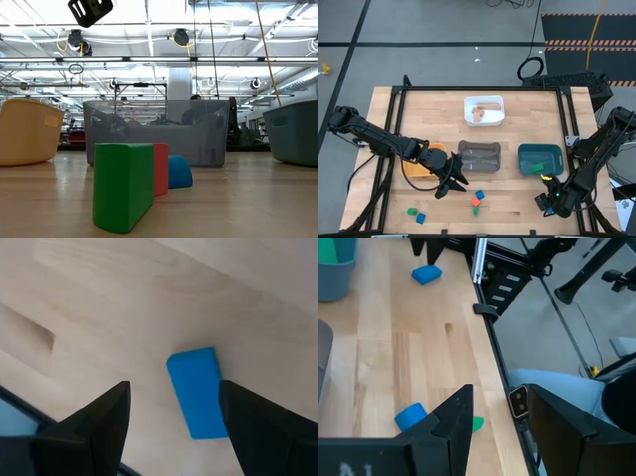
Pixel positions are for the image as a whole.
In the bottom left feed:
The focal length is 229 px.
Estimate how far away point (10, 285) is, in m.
0.176
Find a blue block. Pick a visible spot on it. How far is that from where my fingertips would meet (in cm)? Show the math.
Where the fingertips would meet: pixel (173, 389), depth ≈ 10.9 cm
Blue block: pixel (197, 391), depth ≈ 14.0 cm
Ahead = object depth − fingertip depth = 14.0 − 10.9 = 3.1 cm
Right of the fingertips ≈ 1.8 cm
Down from the fingertips ≈ 0.7 cm
Distance = √(ahead² + right² + down²) = √(3.1² + 1.8² + 0.7²) = 3.7 cm
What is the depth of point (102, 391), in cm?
18.5
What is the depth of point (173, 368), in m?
0.140
